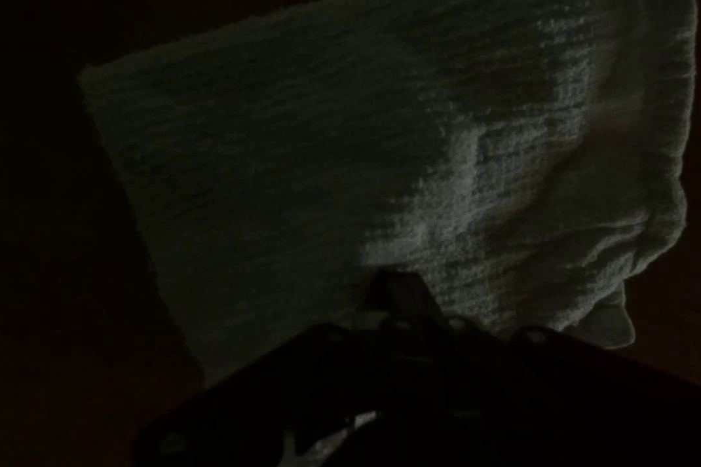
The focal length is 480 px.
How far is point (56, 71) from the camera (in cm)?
17.6
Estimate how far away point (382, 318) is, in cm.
13.7
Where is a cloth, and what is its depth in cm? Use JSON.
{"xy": [435, 138], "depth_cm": 15.5}
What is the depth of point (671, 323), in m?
0.227
